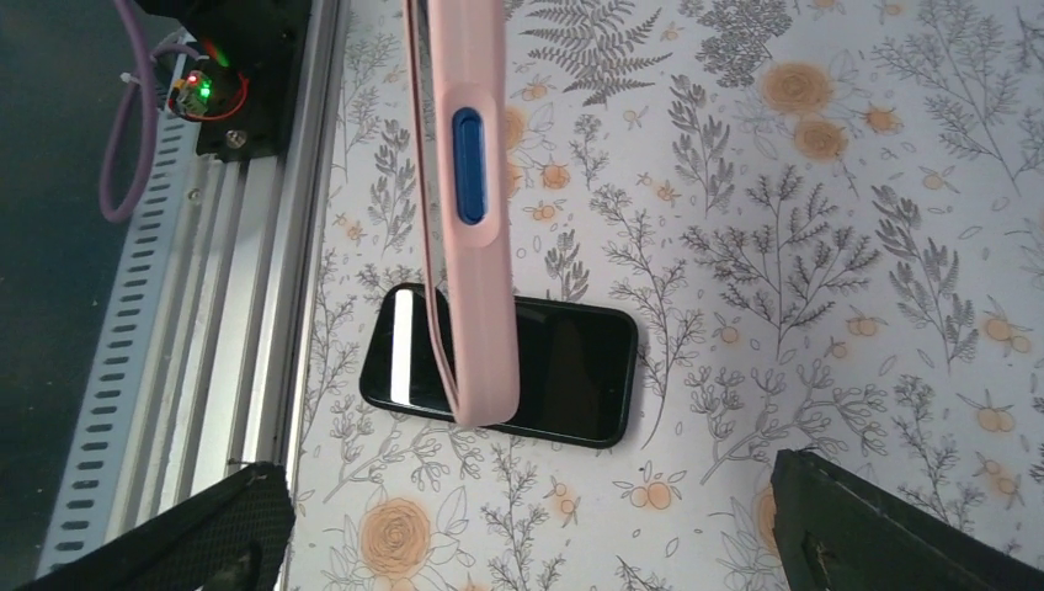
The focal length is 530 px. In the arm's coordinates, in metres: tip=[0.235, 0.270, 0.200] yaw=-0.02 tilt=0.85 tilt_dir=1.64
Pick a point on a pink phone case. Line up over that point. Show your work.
Pink phone case: at (488, 339)
Where the gripper would land: (577, 511)
Gap right in the picture ≈ -0.007 m
Gap up in the picture ≈ 0.025 m
Picture right, in the arm's axes = (cos(yaw), sin(yaw)) = (cos(-0.02), sin(-0.02)) = (1.000, -0.020)
Picture up, in the arm's axes = (-sin(yaw), cos(yaw)) = (0.020, 1.000)
Move = gap right × picture right + gap up × picture up = -0.007 × (1.000, -0.020) + 0.025 × (0.020, 1.000) = (-0.007, 0.025) m
Target = tip + move = (0.235, 0.270) + (-0.007, 0.025) = (0.228, 0.295) m
Length of the move = √((-0.007)² + 0.025²) = 0.026 m
Already lined up (within 0.02 m)? 0.026 ≥ 0.02, so no
